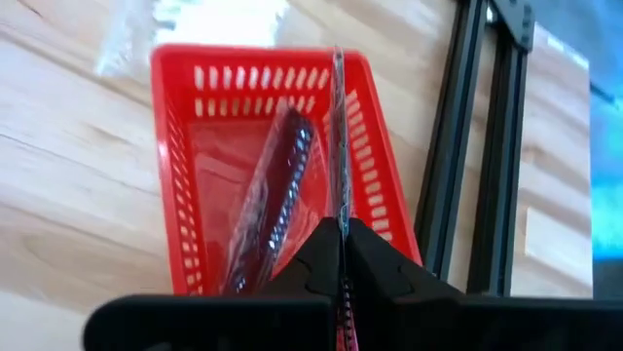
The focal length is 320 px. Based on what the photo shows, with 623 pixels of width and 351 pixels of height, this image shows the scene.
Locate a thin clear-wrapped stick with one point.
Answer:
[339,127]

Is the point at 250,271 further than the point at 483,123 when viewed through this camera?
No

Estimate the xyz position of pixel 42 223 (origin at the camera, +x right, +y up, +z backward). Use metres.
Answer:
(-0.133, -0.023, -0.155)

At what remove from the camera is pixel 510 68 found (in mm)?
292

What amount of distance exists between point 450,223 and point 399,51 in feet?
0.497

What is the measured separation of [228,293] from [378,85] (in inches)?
7.41

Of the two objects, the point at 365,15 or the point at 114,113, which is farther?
the point at 365,15

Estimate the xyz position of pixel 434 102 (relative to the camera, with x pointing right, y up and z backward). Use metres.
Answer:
(0.106, 0.063, -0.272)

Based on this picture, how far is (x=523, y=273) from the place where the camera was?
0.844ft

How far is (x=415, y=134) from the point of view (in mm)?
255

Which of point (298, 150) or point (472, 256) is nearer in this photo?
point (298, 150)

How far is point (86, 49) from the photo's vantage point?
18.3 cm

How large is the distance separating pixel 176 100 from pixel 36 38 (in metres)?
0.092

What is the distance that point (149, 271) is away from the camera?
0.165m

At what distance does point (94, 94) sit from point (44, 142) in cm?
3.6

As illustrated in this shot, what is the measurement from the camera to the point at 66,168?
164mm

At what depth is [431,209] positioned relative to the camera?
0.227 m

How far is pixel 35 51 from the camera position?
17.3 centimetres
